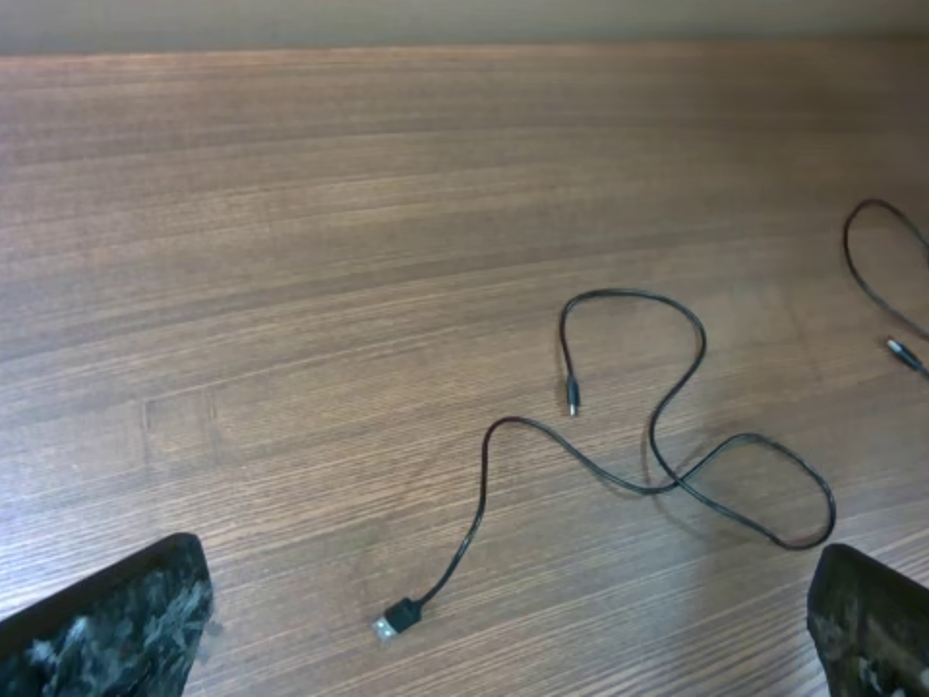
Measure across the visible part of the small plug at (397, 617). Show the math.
True span ≈ 2.7 cm
Edges: (376, 632), (418, 605)
Span in pixels = √((418 − 376)² + (632 − 605)²) = 50 px
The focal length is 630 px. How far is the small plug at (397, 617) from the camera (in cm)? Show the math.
Distance from the camera = focal length × true span ÷ span in pixels = 630 × 2.7 ÷ 50 = 34.0 cm
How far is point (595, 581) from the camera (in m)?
0.39
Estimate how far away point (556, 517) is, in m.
0.40
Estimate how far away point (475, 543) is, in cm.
38.3
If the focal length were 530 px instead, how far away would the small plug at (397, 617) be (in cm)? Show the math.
Distance from the camera = focal length × true span ÷ span in pixels = 530 × 2.7 ÷ 50 = 28.6 cm
